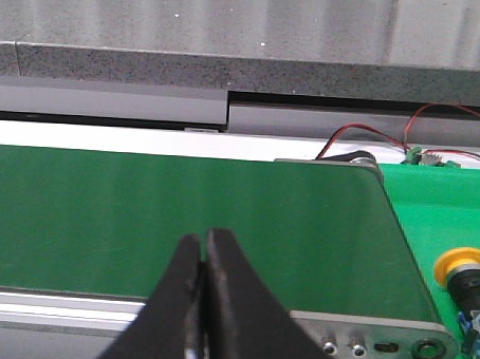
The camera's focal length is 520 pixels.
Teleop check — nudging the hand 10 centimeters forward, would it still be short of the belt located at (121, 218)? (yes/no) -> yes
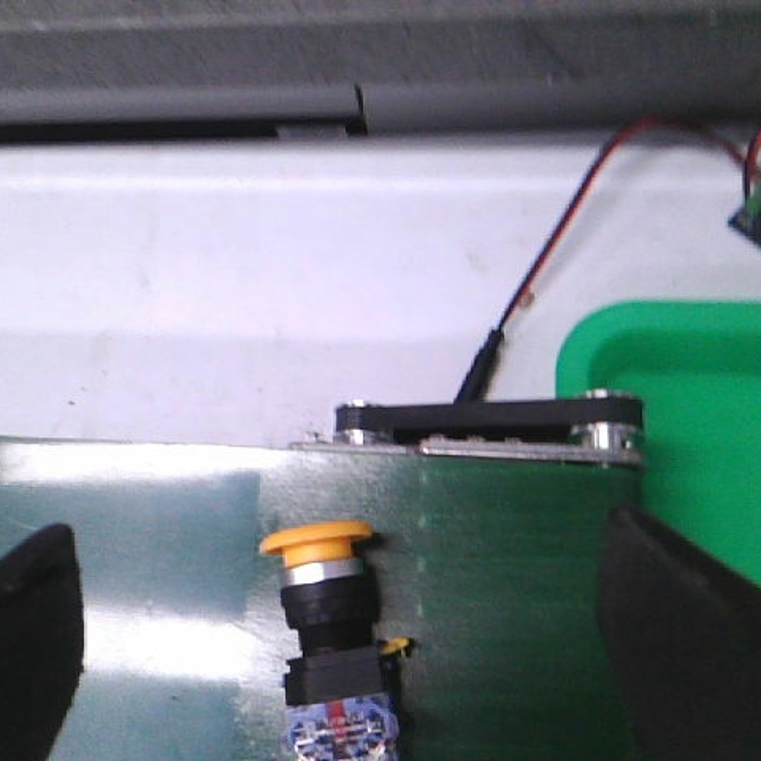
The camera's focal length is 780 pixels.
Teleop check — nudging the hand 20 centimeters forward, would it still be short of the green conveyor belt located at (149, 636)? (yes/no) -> no
